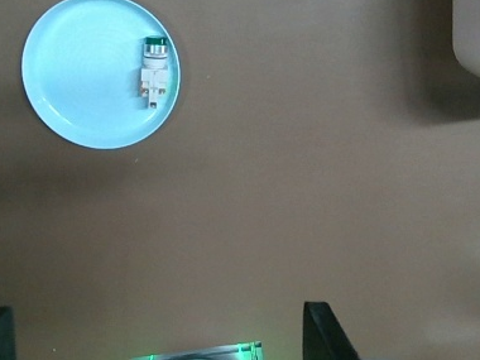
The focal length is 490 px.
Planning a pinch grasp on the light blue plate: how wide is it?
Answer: 18.4 cm
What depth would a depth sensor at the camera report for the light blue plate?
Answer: 58.1 cm
